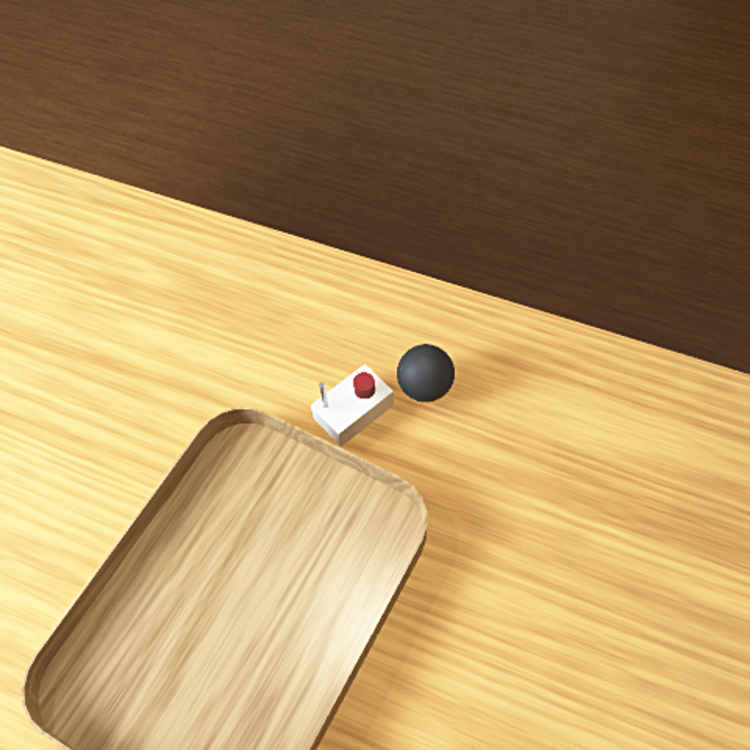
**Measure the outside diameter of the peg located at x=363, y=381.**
about 0.021 metres

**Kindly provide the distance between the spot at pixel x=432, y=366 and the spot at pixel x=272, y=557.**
about 0.227 metres

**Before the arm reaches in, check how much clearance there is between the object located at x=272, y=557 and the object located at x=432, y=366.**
about 0.081 metres

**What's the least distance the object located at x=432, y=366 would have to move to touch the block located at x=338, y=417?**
about 0.009 metres

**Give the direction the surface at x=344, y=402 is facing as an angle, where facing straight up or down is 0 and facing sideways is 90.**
about 0°

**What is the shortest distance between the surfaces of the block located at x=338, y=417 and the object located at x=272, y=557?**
about 0.013 metres

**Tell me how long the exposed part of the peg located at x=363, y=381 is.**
about 0.017 metres

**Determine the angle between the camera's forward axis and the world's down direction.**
about 31°

